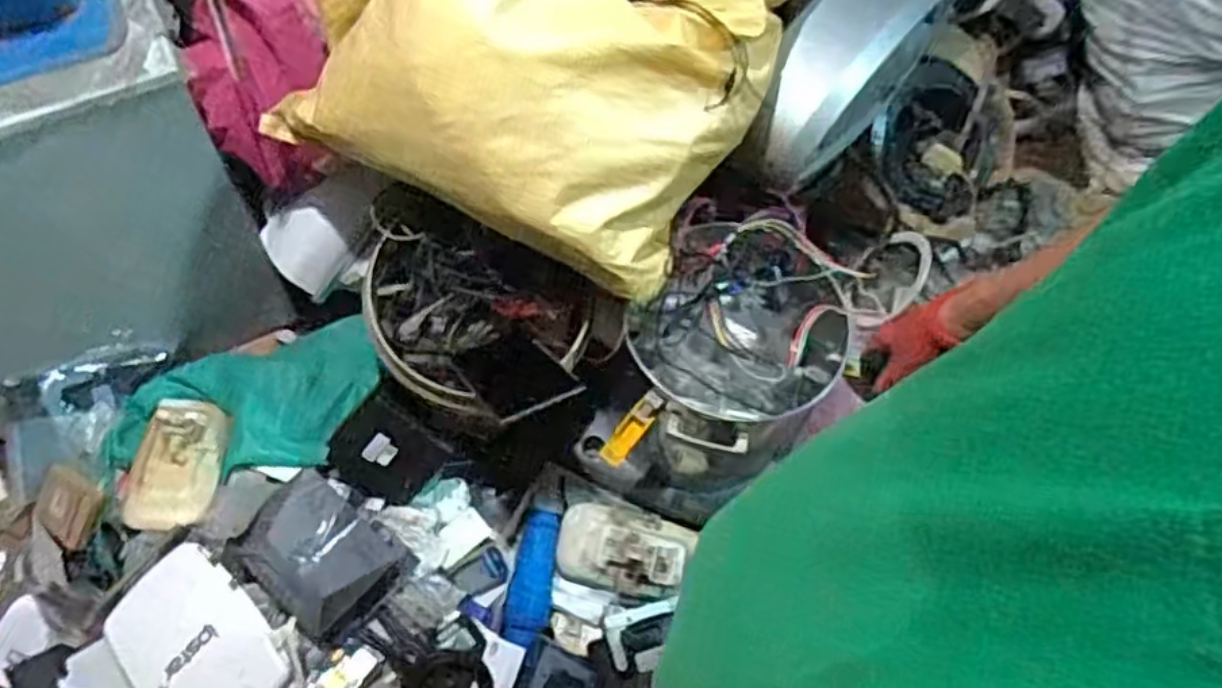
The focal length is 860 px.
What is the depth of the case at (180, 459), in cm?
121.4
